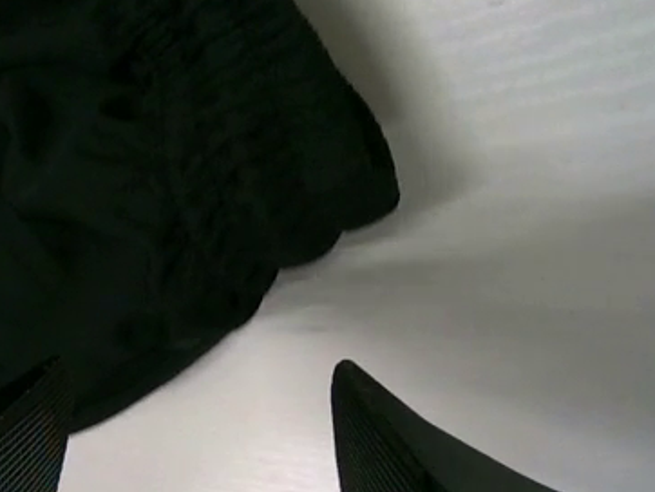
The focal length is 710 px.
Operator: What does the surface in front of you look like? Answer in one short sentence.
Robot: It is a plain, pale whitish surface with soft shadows on it.
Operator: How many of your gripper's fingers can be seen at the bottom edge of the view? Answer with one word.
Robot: Two
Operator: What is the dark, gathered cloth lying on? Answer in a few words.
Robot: on a pale, flat surface
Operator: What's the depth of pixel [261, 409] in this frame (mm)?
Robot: I'd estimate 231mm.
